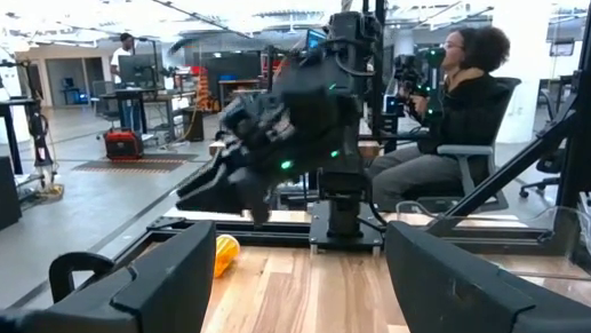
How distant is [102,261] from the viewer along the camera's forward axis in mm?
553

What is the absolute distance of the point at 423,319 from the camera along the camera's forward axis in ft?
0.28

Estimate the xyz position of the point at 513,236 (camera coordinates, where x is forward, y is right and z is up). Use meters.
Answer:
(0.666, 0.383, -0.123)

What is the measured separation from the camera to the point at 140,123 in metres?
5.19

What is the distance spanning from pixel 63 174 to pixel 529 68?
18.506 feet

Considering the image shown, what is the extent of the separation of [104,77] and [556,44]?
5.78 m

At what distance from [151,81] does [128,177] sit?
4.991 ft

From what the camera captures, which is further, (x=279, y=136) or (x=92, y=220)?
(x=92, y=220)

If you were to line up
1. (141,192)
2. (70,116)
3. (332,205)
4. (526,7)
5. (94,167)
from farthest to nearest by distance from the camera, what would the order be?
(70,116) → (94,167) → (526,7) → (141,192) → (332,205)

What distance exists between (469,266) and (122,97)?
5.47 m

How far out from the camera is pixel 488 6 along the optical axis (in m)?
4.53

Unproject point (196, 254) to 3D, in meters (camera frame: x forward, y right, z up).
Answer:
(0.082, -0.023, -0.020)

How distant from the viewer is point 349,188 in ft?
2.12

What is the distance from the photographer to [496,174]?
2.040 ft

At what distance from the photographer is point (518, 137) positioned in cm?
451.4

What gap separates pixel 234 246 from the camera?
618 millimetres

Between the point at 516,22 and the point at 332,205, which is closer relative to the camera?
the point at 332,205

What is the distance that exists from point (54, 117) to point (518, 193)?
19.093 ft

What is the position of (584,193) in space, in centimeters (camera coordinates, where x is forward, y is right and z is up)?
(60.4, 45.5, -4.4)

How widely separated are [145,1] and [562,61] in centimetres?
518.9

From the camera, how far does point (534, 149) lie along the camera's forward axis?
1.969 ft

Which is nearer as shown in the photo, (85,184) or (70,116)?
(85,184)

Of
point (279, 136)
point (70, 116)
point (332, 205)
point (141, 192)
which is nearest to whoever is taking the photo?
point (279, 136)
